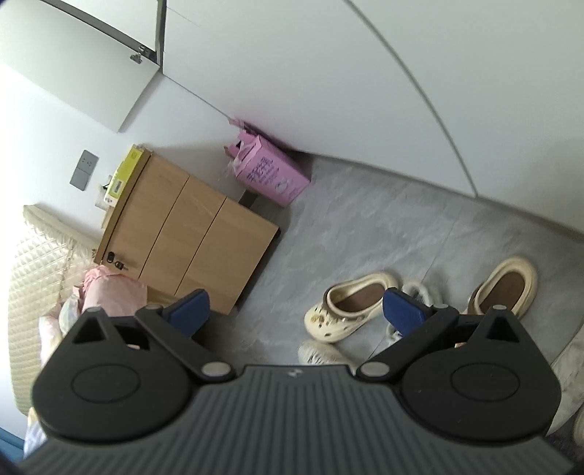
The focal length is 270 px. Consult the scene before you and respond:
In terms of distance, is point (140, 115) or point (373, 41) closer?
point (373, 41)

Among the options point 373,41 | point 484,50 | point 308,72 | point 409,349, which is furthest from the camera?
point 308,72

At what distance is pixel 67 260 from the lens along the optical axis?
0.940m

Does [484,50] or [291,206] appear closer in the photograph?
[484,50]

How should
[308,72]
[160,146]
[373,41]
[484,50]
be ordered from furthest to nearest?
1. [160,146]
2. [308,72]
3. [373,41]
4. [484,50]

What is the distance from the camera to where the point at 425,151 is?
0.451 metres

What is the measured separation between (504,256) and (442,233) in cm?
16.7

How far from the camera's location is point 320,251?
0.839 m

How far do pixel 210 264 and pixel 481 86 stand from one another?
0.868m

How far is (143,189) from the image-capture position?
2.311ft

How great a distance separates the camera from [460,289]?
18.70 inches

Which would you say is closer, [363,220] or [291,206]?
[363,220]

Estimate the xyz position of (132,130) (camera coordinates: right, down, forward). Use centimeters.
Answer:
(-70.0, -42.1, 94.7)

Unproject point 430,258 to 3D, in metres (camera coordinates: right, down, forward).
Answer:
(0.304, 0.067, 0.562)

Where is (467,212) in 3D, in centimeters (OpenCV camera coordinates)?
(38.8, -3.9, 53.3)

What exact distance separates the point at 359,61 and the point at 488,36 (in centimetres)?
19.9

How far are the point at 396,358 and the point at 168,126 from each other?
3.911ft

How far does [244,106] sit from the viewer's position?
822 mm

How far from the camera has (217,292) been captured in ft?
3.014

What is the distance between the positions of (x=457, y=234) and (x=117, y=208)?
0.908 m

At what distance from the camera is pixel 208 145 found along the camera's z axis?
3.584 feet

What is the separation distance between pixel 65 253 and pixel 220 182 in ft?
2.785

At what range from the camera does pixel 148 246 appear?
762mm
